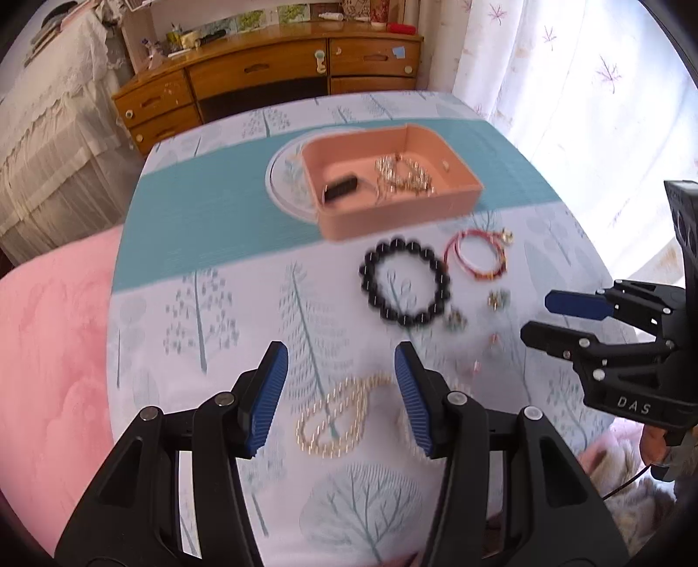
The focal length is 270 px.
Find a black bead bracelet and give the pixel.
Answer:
(404, 284)

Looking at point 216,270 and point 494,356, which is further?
point 216,270

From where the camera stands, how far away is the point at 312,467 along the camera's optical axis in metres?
0.17

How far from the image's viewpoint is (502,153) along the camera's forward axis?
0.37 metres

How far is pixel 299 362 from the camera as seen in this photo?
0.705 ft

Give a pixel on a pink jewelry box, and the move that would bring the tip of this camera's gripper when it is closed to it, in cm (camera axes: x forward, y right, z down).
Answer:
(349, 218), offset (11.3, 0.7, -8.6)

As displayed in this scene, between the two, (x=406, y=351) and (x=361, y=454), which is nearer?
(x=406, y=351)

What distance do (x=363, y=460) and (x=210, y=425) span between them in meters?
0.16

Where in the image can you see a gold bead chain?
(404,177)

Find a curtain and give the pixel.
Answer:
(567, 87)

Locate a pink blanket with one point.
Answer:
(48, 349)

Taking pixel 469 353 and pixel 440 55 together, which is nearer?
pixel 469 353

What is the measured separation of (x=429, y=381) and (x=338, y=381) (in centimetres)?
13.3

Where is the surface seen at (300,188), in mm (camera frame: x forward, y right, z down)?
(314, -51, -106)

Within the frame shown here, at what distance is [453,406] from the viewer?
0.07 m

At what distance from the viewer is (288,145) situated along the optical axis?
36.3cm

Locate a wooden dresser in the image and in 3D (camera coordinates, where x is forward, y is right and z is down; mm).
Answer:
(262, 79), at (732, -281, -688)

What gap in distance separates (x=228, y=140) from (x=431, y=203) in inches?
13.48

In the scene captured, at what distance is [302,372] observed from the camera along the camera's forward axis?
0.691 feet

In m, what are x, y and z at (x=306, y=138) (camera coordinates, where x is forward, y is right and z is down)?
(0.371, -0.055, -0.207)

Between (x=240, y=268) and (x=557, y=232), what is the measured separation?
1.352ft

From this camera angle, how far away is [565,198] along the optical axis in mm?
392

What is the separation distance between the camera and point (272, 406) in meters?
0.09
